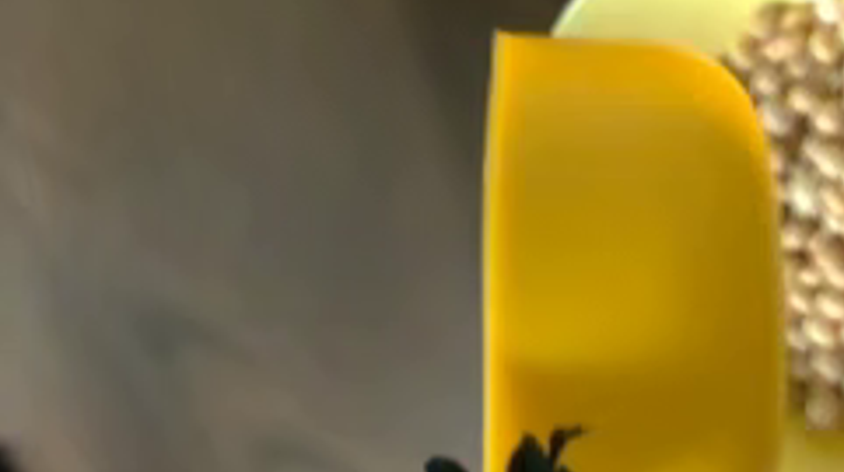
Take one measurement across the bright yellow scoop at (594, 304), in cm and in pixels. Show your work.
True span ≈ 3.1 cm
Edge pixels: (488, 304), (779, 304)
Span in pixels = 779 - 488 = 291 px
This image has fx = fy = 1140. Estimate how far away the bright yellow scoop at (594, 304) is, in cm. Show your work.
Depth = focal length · true span / span in pixels = 1140 · 3.1 / 291 = 12.1 cm
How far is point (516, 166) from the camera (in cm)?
12.0
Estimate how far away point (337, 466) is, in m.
0.421
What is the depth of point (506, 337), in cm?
11.4
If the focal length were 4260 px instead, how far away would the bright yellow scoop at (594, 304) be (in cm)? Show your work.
Depth = focal length · true span / span in pixels = 4260 · 3.1 / 291 = 45.4 cm
